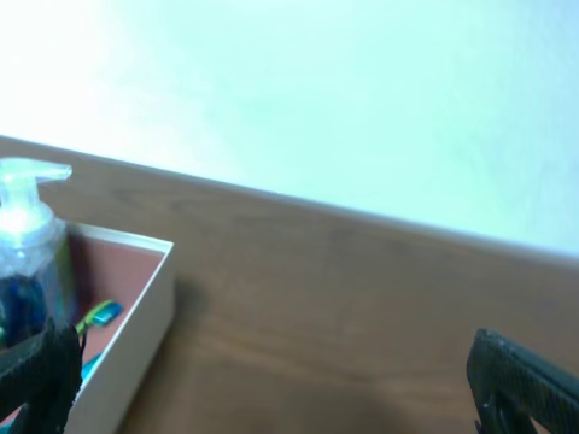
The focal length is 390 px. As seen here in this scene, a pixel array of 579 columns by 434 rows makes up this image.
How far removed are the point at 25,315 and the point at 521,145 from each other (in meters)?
0.615

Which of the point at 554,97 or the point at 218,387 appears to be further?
the point at 554,97

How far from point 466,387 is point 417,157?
329 millimetres

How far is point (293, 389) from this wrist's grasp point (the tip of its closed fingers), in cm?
27.3

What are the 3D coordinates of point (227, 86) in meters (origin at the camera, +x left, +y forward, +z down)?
(0.093, 0.582, -0.196)

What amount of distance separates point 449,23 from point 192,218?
424 millimetres

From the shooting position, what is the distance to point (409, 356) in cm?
39.7

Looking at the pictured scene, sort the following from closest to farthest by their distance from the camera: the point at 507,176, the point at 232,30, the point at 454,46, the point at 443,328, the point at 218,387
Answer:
the point at 218,387 → the point at 443,328 → the point at 454,46 → the point at 232,30 → the point at 507,176

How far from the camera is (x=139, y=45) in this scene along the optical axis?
1.878 ft

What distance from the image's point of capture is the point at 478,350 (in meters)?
0.094

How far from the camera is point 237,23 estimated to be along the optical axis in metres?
0.537

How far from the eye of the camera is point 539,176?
57.1cm

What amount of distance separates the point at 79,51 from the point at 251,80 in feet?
0.916

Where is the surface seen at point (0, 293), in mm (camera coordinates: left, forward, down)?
(217, 283, 58)

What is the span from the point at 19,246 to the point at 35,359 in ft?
0.831

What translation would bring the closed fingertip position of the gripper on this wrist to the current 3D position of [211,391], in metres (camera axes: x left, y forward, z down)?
(0.062, 0.232, 0.113)

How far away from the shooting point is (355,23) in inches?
20.24

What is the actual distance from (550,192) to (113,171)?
26.58 inches

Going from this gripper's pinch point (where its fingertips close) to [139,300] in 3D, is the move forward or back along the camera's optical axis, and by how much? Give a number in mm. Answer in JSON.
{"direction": "forward", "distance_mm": 184}

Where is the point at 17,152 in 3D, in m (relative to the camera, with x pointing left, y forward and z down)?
(0.464, 0.643, -0.110)

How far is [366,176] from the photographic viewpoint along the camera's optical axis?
2.022 feet

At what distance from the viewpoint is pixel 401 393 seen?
0.357 m

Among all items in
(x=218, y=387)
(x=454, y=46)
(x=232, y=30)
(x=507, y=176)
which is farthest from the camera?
(x=507, y=176)

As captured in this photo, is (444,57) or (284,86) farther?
(284,86)

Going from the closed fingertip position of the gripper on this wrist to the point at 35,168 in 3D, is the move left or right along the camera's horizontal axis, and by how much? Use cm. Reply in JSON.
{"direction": "left", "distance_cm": 18.1}

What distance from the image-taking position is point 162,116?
2.046 feet
